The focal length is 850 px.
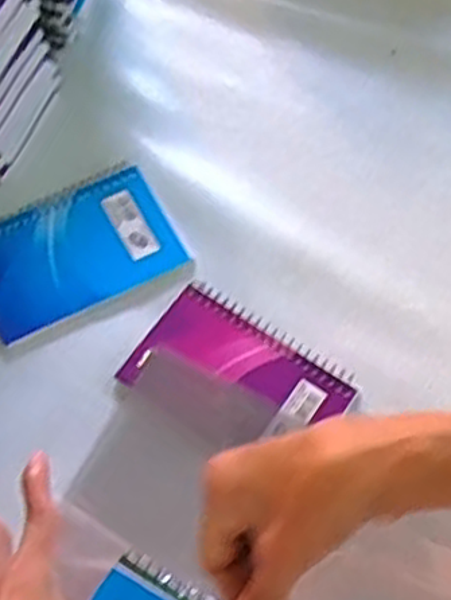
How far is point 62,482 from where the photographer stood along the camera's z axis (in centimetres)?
51.6

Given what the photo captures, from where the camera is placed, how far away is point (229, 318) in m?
0.560

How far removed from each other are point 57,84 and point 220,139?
0.125m

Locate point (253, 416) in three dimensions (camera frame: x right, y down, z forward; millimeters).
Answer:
(18, 73, 526)

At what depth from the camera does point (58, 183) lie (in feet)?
2.027

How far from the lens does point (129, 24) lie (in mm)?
693

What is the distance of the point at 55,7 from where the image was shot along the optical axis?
645 mm

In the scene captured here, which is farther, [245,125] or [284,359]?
[245,125]

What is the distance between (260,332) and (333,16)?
0.285 m

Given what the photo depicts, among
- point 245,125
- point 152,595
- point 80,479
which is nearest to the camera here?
point 152,595

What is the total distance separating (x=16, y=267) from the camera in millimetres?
588

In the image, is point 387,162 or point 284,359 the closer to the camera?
point 284,359

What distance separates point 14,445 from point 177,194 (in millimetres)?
204

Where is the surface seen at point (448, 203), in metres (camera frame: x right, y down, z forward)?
(0.159, -0.067, 0.608)

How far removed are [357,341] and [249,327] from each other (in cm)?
7.1

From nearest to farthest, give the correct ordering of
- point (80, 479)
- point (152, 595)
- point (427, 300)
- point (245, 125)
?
point (152, 595) → point (80, 479) → point (427, 300) → point (245, 125)

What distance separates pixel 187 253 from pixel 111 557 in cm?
20.9

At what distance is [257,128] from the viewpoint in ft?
2.100

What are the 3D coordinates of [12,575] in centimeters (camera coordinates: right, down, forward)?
(-9.9, 12.8, 39.3)

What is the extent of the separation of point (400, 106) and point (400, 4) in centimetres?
10.6

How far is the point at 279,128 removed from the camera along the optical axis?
64.2cm

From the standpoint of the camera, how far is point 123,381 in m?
0.544

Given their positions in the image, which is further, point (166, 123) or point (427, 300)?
point (166, 123)
